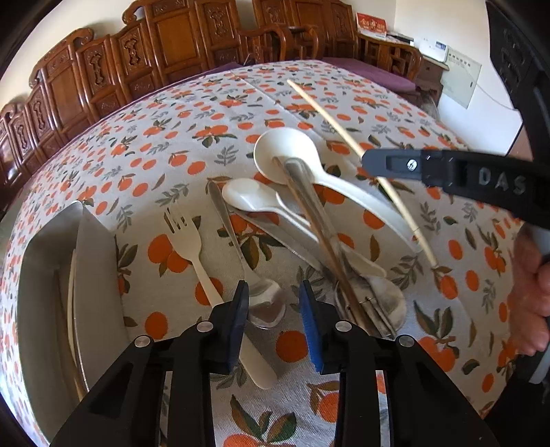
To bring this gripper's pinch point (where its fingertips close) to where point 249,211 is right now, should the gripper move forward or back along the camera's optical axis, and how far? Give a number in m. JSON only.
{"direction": "forward", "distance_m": 0.033}

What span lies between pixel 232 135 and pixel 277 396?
10.58 inches

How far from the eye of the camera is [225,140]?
23.5 centimetres

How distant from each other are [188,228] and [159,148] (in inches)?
6.37

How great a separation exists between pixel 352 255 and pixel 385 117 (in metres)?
0.27

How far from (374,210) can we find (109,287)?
0.21 metres

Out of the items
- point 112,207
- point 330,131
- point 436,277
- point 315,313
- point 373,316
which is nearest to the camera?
point 315,313

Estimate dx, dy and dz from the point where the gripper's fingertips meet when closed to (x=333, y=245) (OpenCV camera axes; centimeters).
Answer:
(4.0, -2.7, 0.7)

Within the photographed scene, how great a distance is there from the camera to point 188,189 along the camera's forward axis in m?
0.19

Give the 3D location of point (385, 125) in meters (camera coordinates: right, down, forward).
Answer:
(0.165, -0.162, 0.255)

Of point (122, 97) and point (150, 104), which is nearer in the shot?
point (150, 104)

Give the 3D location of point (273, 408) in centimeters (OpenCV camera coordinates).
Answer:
(-0.1, 10.6, 9.6)

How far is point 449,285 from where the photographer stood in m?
0.13

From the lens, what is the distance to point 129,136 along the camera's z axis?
0.28 m

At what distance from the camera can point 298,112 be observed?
0.27m

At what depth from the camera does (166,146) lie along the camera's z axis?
0.795 feet

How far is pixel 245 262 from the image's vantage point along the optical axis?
0.15 metres

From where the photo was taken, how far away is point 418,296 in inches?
5.01

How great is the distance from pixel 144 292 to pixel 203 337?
0.338ft

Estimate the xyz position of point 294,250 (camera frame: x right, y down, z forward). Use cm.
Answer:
(1.4, 1.2, 15.2)

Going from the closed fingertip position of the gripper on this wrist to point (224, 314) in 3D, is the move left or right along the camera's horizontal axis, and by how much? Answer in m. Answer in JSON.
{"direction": "left", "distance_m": 0.022}

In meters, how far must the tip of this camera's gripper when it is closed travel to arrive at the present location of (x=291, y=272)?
0.02

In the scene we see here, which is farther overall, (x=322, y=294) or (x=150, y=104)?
(x=150, y=104)

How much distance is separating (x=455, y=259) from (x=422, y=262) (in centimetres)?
4.4

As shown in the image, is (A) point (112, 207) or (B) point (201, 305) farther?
(A) point (112, 207)

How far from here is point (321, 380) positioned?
105mm

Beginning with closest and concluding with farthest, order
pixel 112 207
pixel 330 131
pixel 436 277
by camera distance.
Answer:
pixel 436 277
pixel 112 207
pixel 330 131
